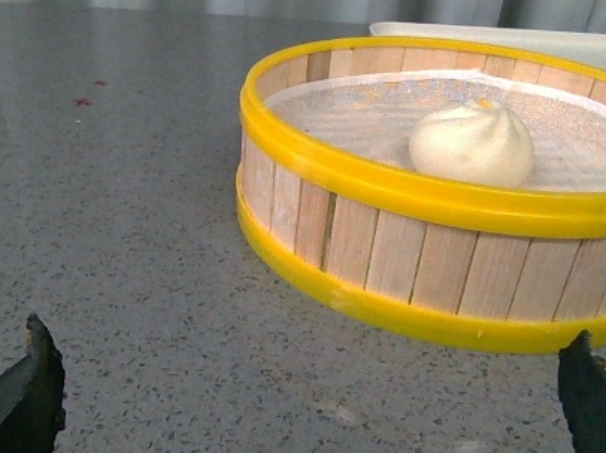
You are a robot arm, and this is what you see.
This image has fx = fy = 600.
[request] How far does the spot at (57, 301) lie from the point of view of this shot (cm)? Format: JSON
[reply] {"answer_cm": 23.4}
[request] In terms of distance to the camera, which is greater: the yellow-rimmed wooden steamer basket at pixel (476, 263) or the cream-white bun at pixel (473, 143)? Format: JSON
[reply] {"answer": "cream-white bun"}
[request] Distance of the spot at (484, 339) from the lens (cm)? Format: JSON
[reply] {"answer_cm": 22.9}
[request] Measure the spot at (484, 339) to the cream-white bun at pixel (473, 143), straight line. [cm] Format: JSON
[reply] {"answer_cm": 9.1}
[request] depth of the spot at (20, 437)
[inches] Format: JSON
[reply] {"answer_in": 3.1}
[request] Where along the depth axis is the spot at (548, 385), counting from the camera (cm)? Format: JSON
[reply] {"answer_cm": 22.1}
